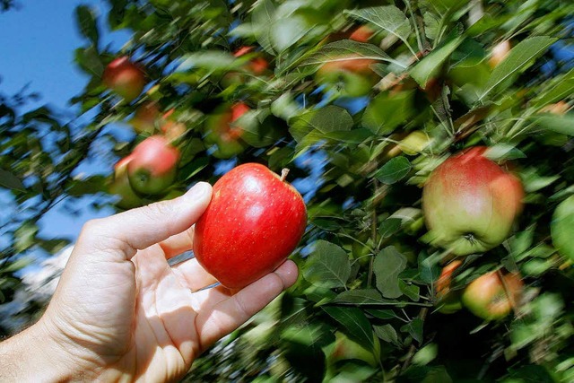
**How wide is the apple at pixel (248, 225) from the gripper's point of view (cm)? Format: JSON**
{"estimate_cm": 6.2}

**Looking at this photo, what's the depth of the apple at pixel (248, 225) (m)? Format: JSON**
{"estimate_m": 0.529}

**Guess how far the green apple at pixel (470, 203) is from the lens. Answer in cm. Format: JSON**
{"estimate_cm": 50.2}

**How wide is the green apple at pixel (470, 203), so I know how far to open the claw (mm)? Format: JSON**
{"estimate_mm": 65}

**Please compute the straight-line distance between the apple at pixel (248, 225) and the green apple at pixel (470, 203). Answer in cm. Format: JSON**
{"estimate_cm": 14.0}

